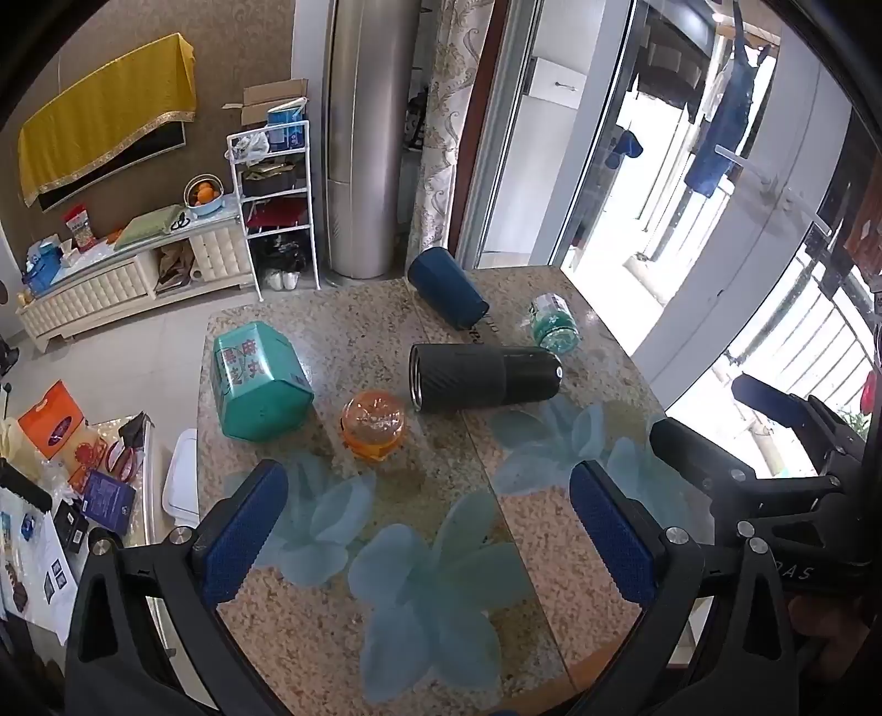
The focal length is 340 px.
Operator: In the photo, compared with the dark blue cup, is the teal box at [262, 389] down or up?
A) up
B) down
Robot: B) down
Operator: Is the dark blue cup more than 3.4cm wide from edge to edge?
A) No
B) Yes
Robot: B) Yes
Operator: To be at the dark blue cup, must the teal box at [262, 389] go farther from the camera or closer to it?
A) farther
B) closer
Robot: A) farther
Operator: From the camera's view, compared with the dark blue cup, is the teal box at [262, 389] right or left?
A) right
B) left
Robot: B) left
